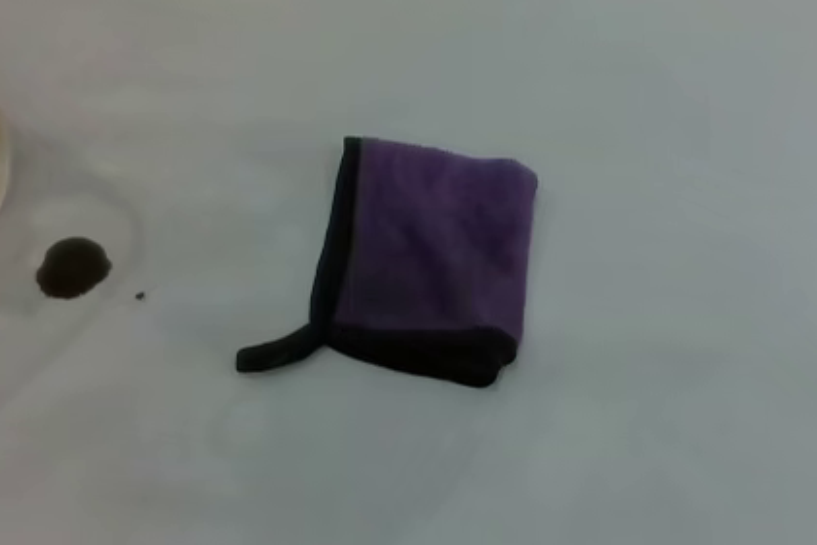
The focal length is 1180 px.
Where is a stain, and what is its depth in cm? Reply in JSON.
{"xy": [72, 268], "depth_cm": 58.2}
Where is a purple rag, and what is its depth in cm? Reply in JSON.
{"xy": [422, 270], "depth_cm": 57.2}
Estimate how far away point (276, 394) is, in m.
0.55
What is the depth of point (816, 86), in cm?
62.3
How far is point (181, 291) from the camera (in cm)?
57.4
